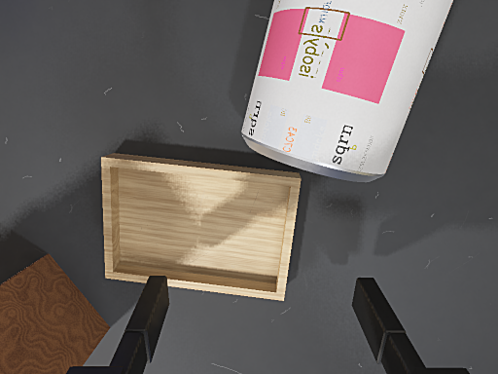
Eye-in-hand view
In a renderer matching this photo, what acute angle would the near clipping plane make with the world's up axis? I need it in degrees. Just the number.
74
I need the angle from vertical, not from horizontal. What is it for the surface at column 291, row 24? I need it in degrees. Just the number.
45
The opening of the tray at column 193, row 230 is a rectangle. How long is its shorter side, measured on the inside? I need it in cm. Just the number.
6.6
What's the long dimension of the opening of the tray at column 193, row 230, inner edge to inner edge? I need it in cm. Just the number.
10.0
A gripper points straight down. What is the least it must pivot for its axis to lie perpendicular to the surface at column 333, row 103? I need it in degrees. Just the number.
5
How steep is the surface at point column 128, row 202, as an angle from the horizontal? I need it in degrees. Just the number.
0
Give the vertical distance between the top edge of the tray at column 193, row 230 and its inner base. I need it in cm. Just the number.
0.9
